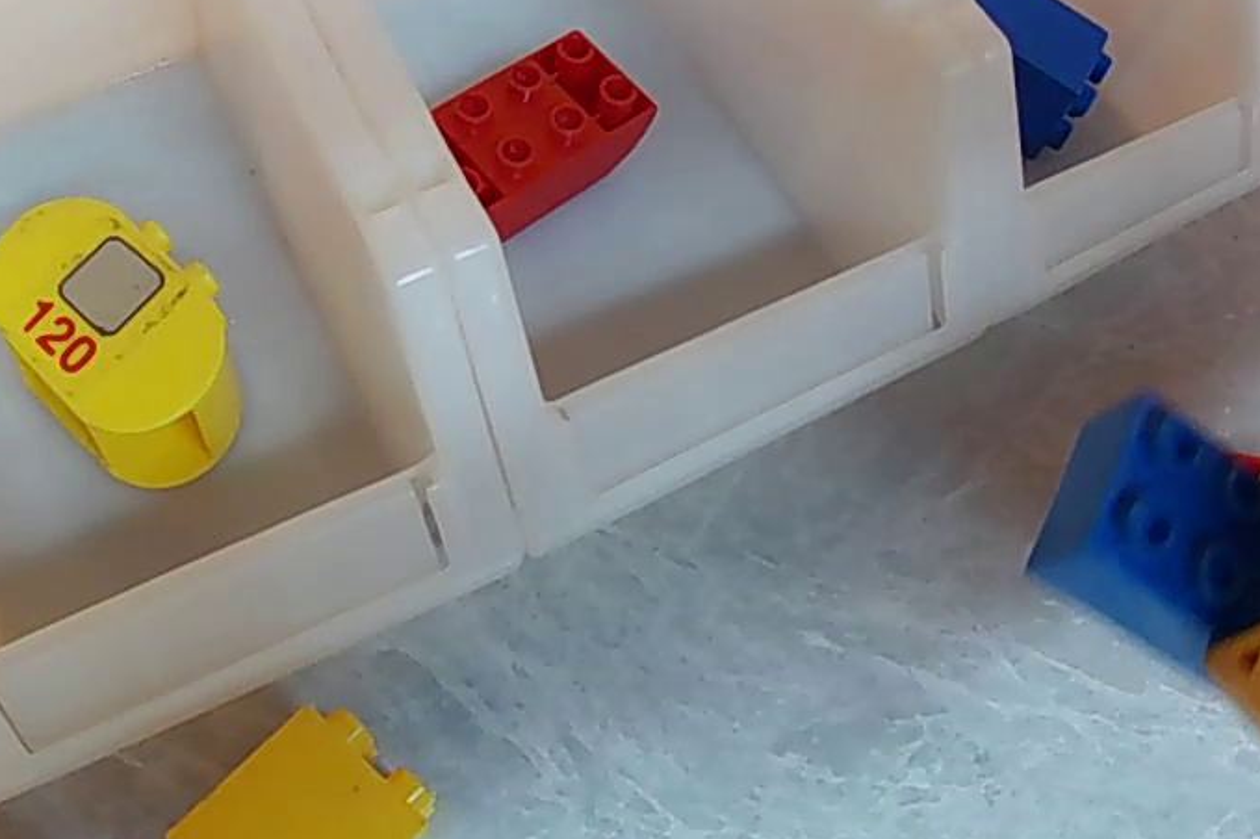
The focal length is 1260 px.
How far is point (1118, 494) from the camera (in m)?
0.186
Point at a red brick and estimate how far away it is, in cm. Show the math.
Location: (548, 130)
Edge pixels: (515, 61), (588, 188)
Size in pixels = √((588 − 515)² + (188 − 61)²) = 146 px
Physical size ≈ 3.6 cm
Depth = focal length × physical size ÷ size in pixels = 1260 × 3.6 ÷ 146 = 31.1 cm
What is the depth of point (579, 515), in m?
0.240
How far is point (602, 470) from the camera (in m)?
0.240
